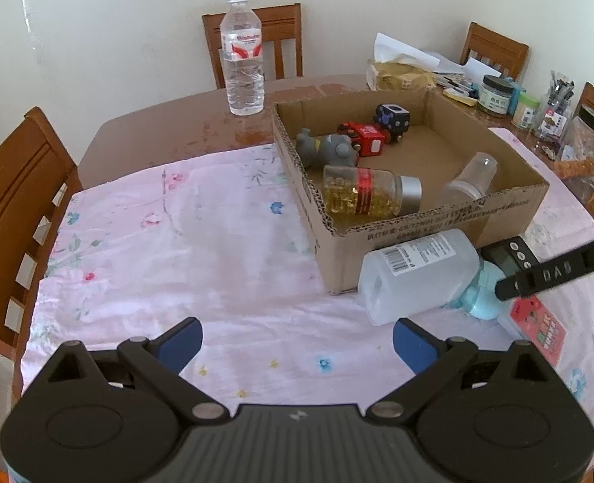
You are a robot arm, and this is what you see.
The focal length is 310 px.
At what distance from the camera does the point at (204,201) appear? (Unit: cm) -> 33.6
At what distance from the camera does the point at (181,84) appear? (Unit: cm) -> 109.0
At what distance from the camera does the point at (193,27) appear? (Unit: cm) -> 93.0
At what distance from the camera does the point at (348,232) appear? (Unit: cm) -> 19.9
At what distance from the camera does the point at (58,192) appear? (Unit: cm) -> 41.8
